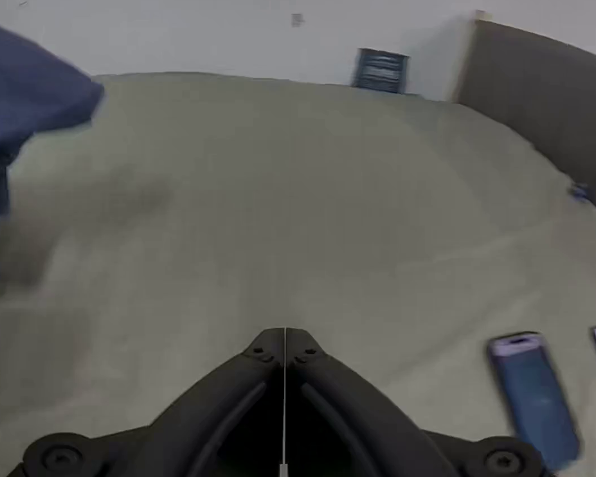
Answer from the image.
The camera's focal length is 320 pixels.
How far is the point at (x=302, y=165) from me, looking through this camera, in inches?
18.2 inches

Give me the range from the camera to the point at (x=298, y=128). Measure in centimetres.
57.1 centimetres

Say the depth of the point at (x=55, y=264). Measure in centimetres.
26.2 centimetres

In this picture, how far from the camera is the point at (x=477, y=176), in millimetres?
497 millimetres

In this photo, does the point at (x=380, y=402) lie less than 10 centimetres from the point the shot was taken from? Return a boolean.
True

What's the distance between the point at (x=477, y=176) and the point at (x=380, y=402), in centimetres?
53.9 centimetres

